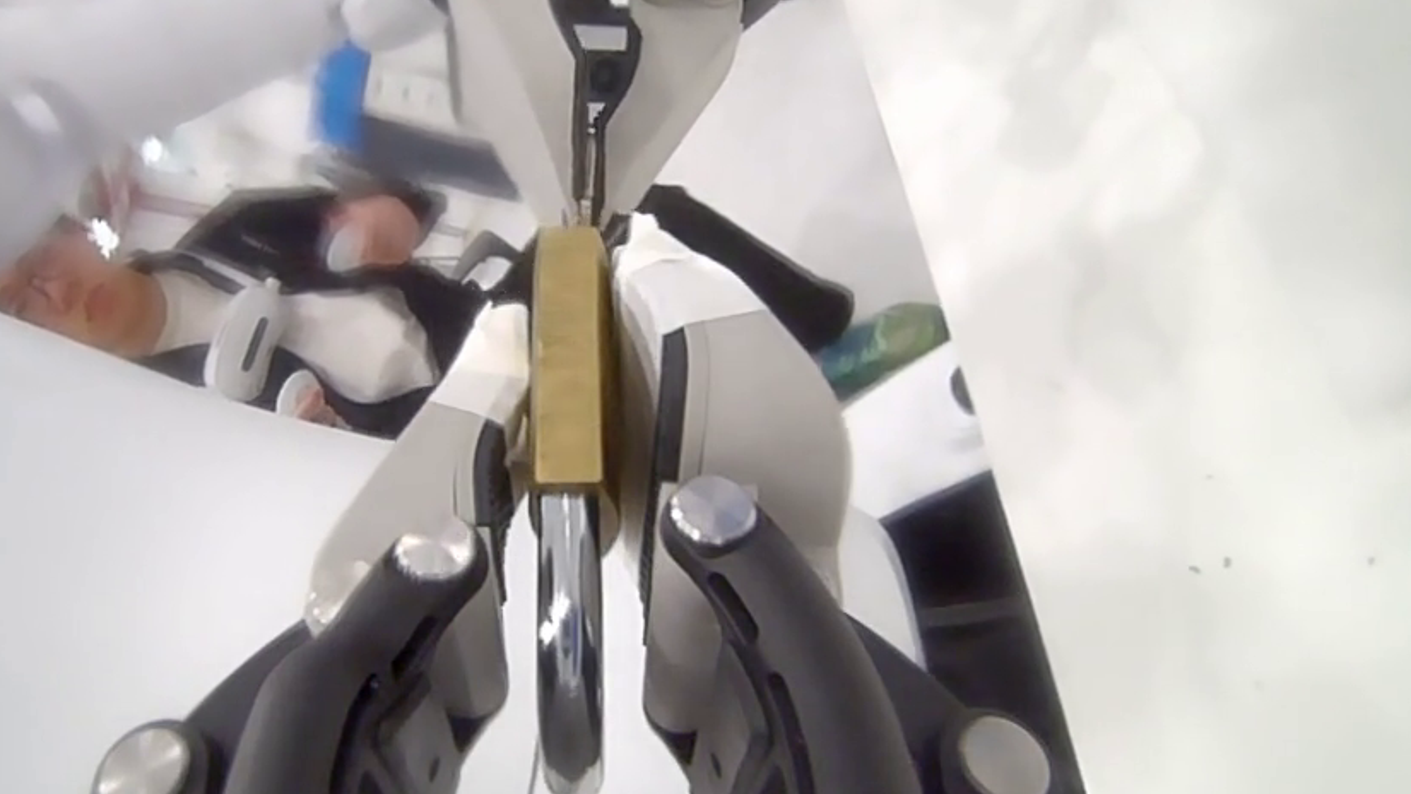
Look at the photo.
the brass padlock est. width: 1.1 cm.
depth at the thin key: 14.2 cm.
